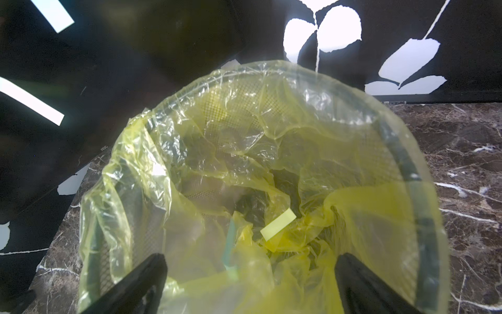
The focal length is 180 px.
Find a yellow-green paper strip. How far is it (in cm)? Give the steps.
Position in the image: (283, 220)
Endpoints: (263, 236), (293, 212)
Size in the image = sqrt((293 - 263)**2 + (236 - 212)**2) = 38 px
Actual size ~ 6.6 cm
Distance from the camera = focal length * actual size / size in the image = 180 * 6.6 / 38 = 31.3 cm
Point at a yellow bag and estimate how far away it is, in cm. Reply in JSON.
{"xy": [267, 139], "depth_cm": 23.7}
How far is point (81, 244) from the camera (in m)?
0.140
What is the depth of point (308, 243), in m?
0.300
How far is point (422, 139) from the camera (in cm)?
34.5
